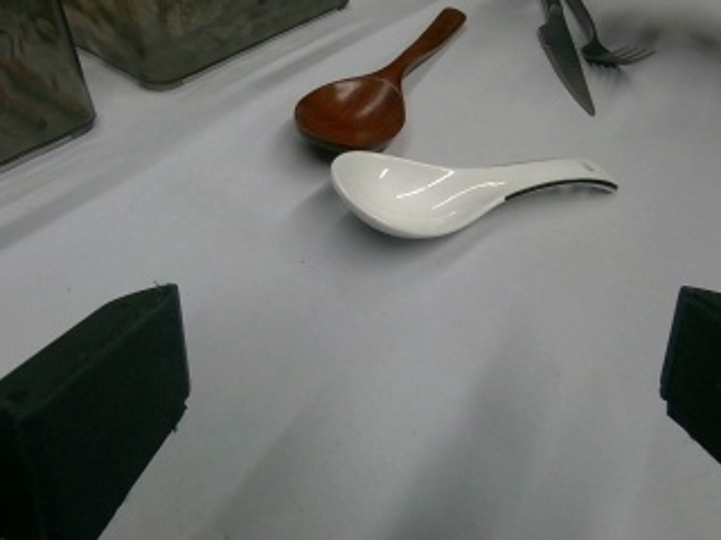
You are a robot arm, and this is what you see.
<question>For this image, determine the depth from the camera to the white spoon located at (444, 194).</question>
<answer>18.1 cm.</answer>
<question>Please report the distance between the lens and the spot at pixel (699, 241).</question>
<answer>20.2 cm.</answer>
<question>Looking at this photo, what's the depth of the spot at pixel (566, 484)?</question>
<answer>13.0 cm.</answer>
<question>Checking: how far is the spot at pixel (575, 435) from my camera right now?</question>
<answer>14.0 cm.</answer>
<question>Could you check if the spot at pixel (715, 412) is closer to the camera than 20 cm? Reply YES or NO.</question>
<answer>YES.</answer>
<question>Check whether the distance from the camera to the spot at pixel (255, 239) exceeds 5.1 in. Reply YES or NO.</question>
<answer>YES.</answer>
